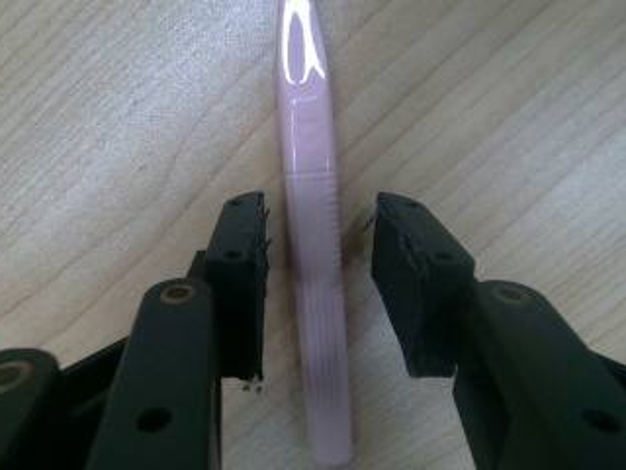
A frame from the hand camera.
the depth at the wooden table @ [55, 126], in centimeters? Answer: 10.1 cm.
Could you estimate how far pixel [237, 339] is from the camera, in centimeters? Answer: 7.8 cm.
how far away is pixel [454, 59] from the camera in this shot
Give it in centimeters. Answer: 10.6 cm.
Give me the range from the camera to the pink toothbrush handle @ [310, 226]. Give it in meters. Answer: 0.107 m.
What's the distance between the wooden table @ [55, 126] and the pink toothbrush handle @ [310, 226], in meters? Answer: 0.067 m.
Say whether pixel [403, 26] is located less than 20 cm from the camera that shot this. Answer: Yep.
